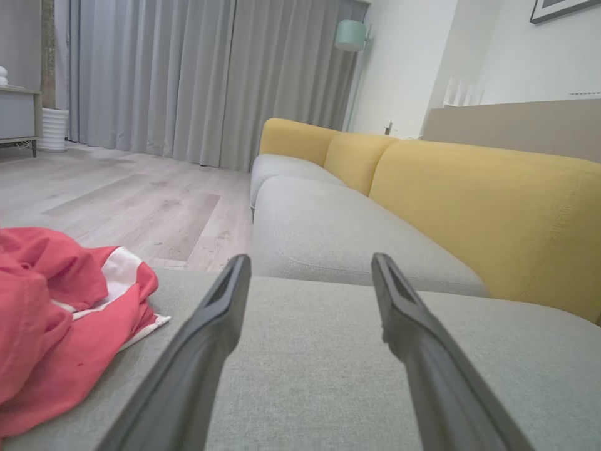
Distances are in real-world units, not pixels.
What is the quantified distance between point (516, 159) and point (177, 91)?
3.422 metres

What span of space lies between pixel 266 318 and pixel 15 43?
3.452 metres

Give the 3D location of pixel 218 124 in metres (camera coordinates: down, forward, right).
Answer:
(-1.129, 3.486, -0.916)

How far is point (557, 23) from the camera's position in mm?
1352

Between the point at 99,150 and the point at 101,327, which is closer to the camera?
the point at 101,327

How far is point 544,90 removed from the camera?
4.504ft

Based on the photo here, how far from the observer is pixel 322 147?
2.803 meters

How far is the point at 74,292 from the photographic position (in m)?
0.272

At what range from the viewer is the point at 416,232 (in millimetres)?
988

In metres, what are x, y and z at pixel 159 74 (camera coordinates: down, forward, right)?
(-1.591, 3.294, -1.481)

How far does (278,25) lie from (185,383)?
3895mm

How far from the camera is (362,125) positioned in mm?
2984

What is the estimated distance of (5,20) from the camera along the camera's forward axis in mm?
2303

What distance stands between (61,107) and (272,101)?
7.065 ft

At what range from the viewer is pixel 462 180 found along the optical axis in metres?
0.977

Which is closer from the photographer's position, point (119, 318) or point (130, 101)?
point (119, 318)

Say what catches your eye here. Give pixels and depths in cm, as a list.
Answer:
- garment (2, 313): 16.9 cm
